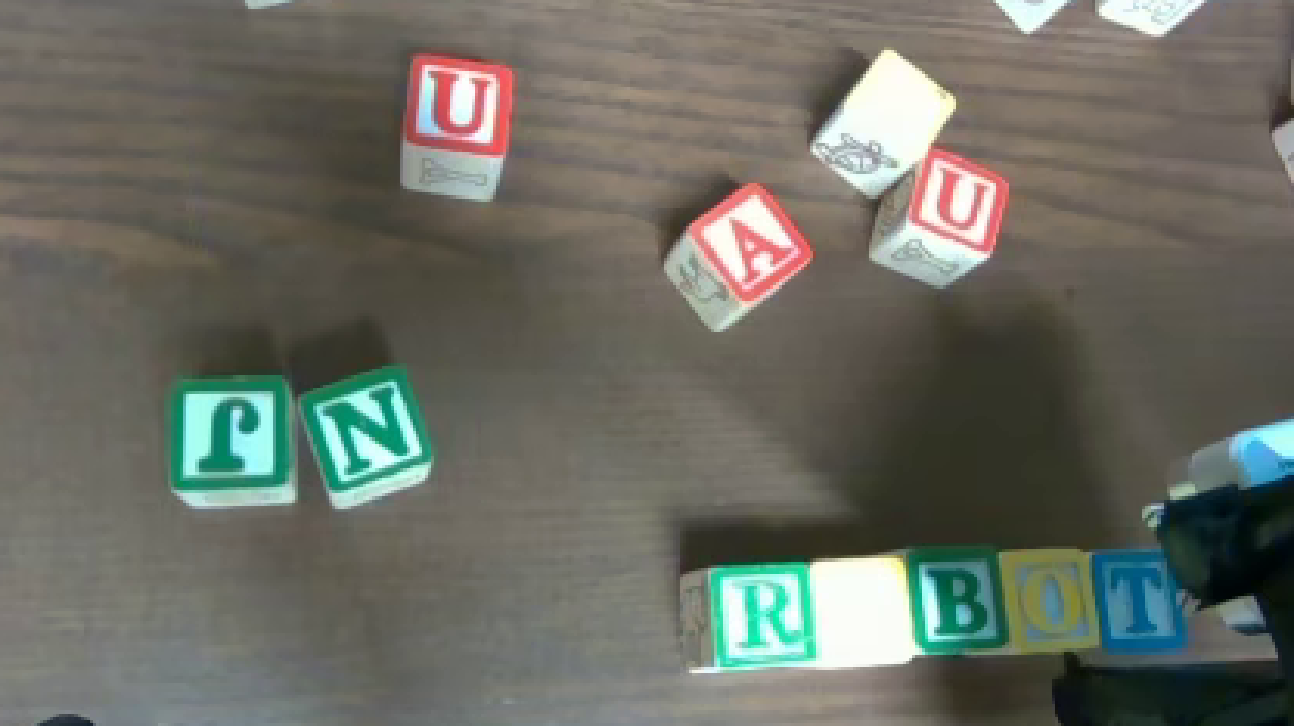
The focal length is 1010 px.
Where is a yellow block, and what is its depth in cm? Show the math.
Location: (1047, 575)
Edge pixels: (1045, 552), (1055, 650)
Span in the image = √((1055 - 1045)² + (650 - 552)²) = 99 px
Real span ≈ 2.9 cm
Depth = focal length · real span / span in the image = 1010 · 2.9 / 99 = 29.6 cm
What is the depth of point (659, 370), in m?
0.321
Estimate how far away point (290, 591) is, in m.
0.285
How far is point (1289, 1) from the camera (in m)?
0.409
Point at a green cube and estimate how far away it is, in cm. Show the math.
Location: (231, 448)
Edge pixels: (232, 380), (232, 507)
Span in the image = 507 - 380 = 127 px
Real span ≈ 3.4 cm
Depth = focal length · real span / span in the image = 1010 · 3.4 / 127 = 27.0 cm
